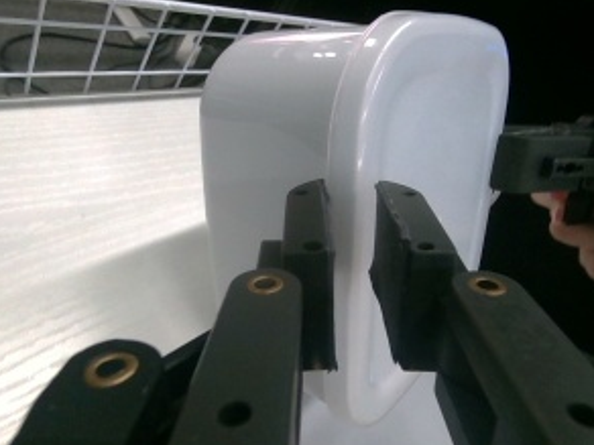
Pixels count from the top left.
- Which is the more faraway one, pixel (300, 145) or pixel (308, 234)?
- pixel (300, 145)
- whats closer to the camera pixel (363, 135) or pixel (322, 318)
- pixel (322, 318)
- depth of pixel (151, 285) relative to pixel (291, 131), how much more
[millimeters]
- roughly 246mm
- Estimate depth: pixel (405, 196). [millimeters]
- roughly 101mm
